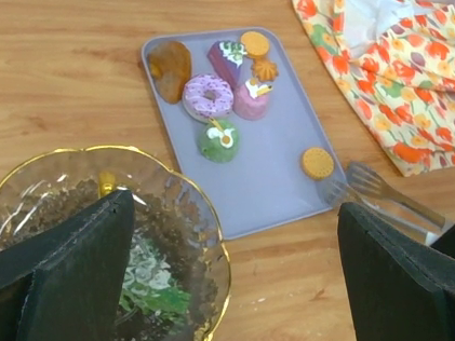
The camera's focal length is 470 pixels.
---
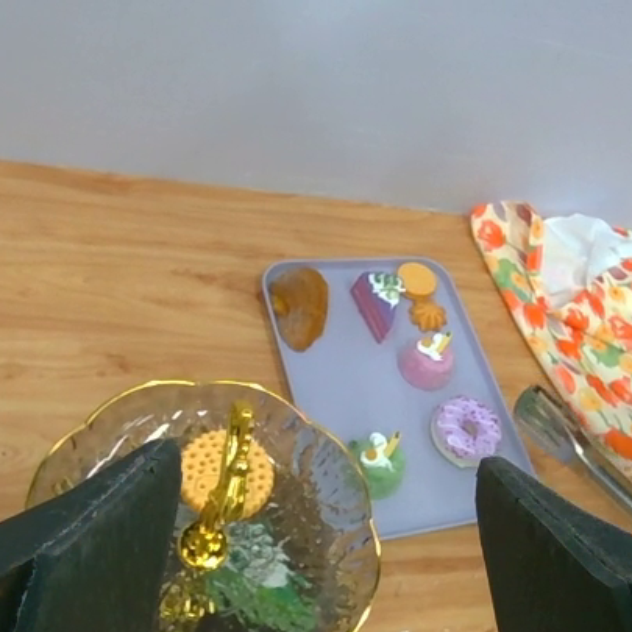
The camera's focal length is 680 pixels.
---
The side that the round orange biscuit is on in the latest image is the left.
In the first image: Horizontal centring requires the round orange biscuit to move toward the left.
